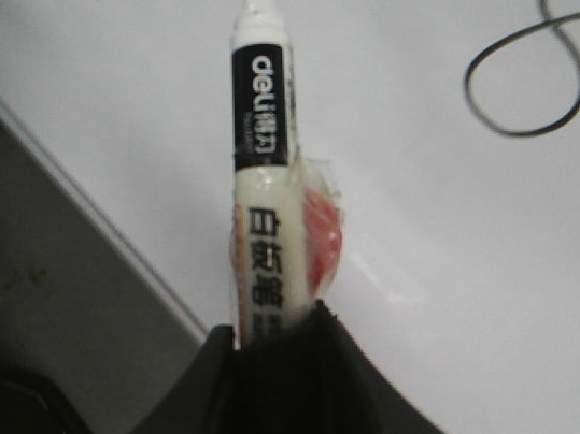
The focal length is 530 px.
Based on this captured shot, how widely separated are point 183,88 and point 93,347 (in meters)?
0.82

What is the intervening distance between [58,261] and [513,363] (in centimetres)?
98.0

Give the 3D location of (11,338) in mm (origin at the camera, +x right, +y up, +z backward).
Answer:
(-528, -231, -991)

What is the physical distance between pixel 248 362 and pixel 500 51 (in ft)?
0.64

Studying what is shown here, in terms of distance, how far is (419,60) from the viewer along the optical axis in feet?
0.80

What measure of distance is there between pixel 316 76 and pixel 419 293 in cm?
12.4

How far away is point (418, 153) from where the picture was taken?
255 millimetres

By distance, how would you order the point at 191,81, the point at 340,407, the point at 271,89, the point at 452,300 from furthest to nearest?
the point at 191,81 → the point at 452,300 → the point at 271,89 → the point at 340,407

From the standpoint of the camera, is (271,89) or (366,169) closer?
(271,89)

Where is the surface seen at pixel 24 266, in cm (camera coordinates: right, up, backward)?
(-53.0, -10.0, -104.4)

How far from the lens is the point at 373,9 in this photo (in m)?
0.25

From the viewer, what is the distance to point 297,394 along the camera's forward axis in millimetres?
83

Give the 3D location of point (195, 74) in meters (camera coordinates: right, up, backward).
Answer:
(-0.056, 0.085, -0.313)

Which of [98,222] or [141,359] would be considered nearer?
[98,222]

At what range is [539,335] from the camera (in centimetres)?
25.2

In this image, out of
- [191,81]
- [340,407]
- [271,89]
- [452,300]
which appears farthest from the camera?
[191,81]

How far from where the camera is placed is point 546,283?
0.24m

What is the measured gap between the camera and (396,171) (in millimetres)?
264

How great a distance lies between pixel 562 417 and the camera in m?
0.26

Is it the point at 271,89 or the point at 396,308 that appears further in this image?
the point at 396,308

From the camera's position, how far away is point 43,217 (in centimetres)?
108.1

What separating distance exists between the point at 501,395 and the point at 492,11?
183mm

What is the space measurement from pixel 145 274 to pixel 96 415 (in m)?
0.70
